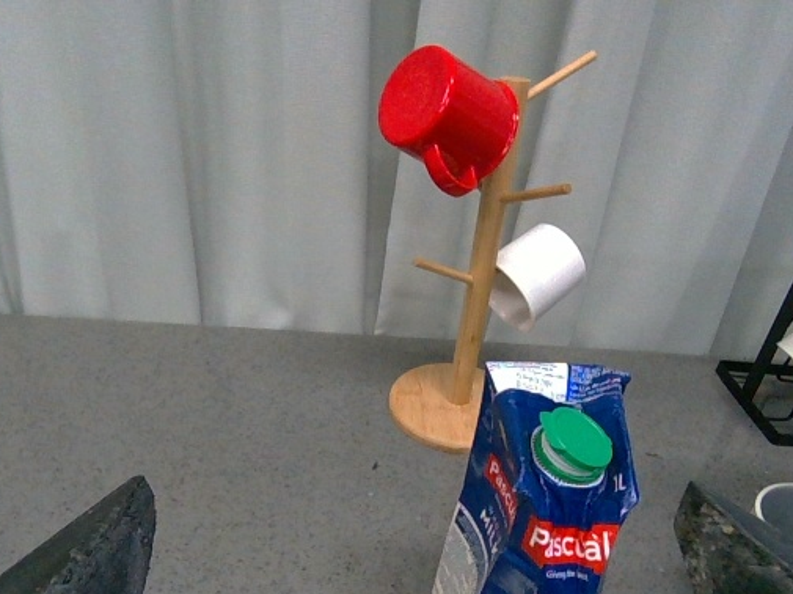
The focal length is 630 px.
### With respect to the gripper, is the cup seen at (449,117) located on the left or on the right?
Right, as far as I can tell.

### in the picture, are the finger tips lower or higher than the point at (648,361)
In the picture, the finger tips appear lower than the point at (648,361).

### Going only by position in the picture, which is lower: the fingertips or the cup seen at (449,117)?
The fingertips are lower in the picture.

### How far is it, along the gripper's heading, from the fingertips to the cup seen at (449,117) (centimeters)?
Roughly 34.0 cm ahead of the tips.

